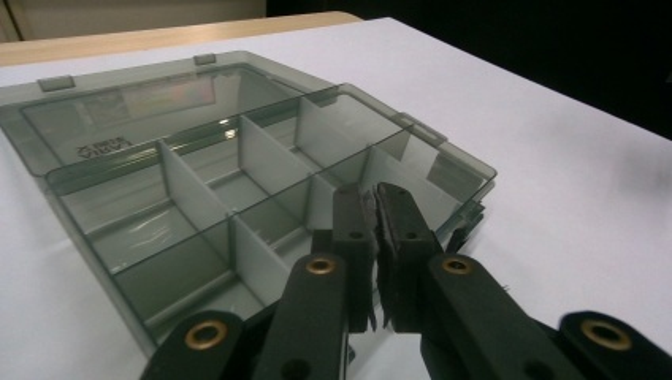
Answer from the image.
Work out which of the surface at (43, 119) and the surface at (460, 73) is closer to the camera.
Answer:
The surface at (43, 119).
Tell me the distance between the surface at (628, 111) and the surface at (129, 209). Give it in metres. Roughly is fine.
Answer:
About 0.78 m.
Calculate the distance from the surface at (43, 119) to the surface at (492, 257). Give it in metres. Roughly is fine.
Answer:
About 0.30 m.
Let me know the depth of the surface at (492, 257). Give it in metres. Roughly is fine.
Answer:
About 0.21 m.
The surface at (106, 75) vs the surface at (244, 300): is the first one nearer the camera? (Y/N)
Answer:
N.
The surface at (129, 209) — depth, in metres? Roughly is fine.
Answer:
About 0.18 m.
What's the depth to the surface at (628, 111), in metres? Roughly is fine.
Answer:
About 0.61 m.
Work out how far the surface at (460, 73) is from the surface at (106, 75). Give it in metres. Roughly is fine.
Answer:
About 0.39 m.
